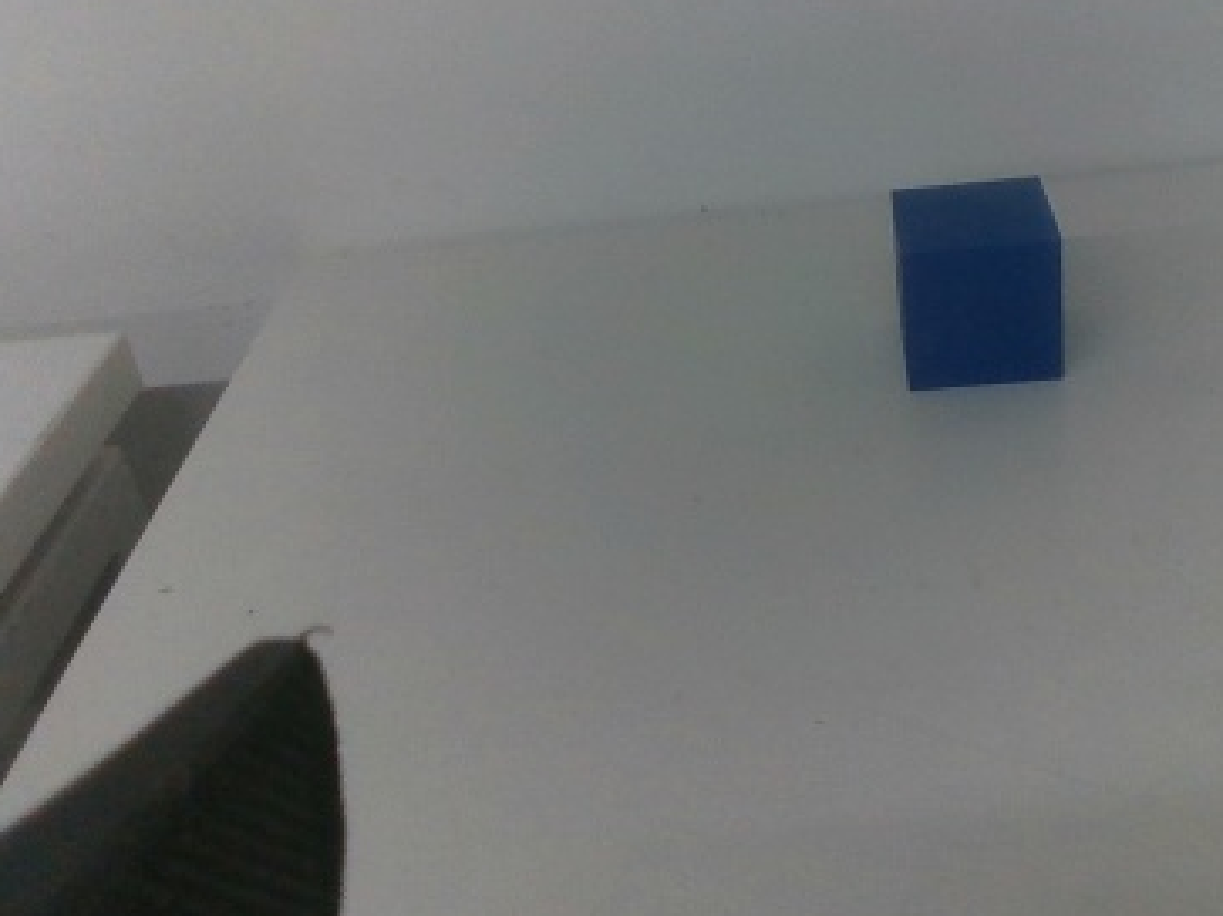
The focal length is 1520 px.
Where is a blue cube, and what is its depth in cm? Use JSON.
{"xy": [978, 227], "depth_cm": 49.2}
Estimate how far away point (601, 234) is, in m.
0.657
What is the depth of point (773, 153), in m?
0.646
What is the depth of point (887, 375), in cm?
52.8
